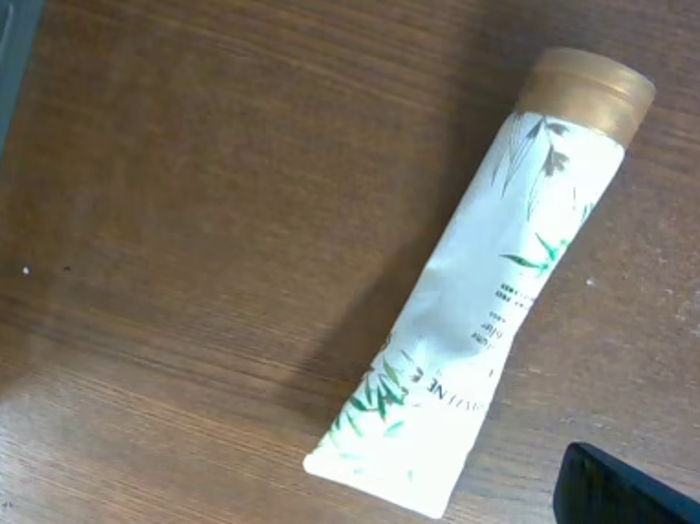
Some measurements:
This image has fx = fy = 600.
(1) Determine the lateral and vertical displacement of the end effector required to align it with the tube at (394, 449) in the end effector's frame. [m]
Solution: right by 0.057 metres, down by 0.116 metres
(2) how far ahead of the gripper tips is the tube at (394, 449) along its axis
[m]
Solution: 0.131 metres
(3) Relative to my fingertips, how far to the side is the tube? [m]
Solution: right by 0.057 metres
